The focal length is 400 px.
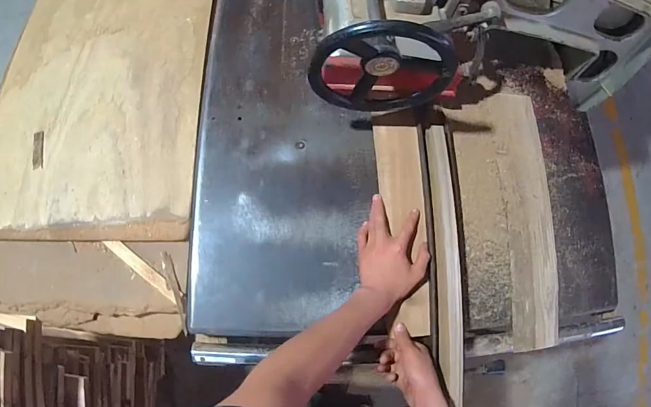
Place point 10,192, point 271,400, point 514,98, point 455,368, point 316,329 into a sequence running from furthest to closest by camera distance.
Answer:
point 514,98 > point 10,192 > point 455,368 > point 316,329 > point 271,400

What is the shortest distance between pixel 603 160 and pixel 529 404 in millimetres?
1295

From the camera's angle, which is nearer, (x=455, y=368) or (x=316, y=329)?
(x=316, y=329)

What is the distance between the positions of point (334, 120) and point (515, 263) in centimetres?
44.0

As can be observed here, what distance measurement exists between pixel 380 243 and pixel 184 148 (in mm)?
400

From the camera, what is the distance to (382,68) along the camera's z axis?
0.57 metres

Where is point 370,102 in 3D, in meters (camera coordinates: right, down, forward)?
(0.074, -0.166, 0.637)

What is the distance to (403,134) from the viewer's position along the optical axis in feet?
2.36

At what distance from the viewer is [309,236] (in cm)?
67.3

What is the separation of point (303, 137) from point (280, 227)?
0.569ft

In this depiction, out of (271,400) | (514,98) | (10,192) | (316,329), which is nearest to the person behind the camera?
(271,400)

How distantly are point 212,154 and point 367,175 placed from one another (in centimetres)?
28.5

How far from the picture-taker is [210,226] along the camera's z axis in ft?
2.18

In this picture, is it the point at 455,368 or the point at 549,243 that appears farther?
the point at 549,243

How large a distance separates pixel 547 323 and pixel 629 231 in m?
1.58

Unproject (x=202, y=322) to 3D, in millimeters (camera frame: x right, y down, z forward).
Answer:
(-207, 201, 630)

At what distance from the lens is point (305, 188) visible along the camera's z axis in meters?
0.70

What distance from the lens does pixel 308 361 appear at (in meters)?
0.41

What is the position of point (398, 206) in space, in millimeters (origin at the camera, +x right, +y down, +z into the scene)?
(128, 4, 690)

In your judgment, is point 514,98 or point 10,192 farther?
point 514,98

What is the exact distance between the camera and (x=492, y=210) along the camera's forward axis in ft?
2.37

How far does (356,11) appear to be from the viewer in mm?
620

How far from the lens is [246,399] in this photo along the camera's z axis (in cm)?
33.6
